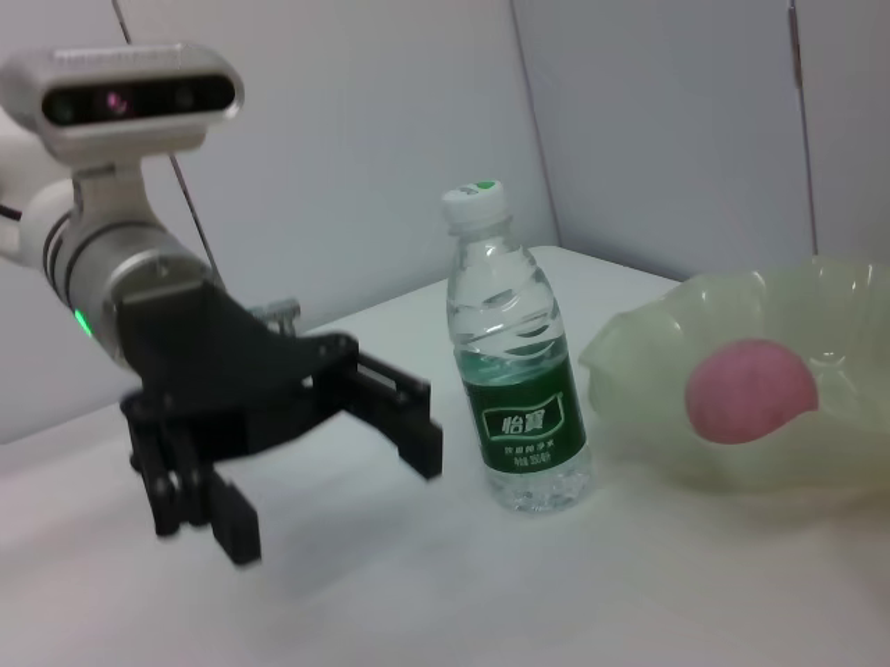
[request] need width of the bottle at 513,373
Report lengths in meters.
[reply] Best guess: 0.057 m.
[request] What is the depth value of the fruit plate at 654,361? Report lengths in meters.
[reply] 0.540 m, roughly.
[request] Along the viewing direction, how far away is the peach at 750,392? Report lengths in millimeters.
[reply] Looks like 425 mm.
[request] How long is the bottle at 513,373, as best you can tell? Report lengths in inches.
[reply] 7.1 in end to end.
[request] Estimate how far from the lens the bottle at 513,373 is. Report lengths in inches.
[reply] I'd say 16.6 in.
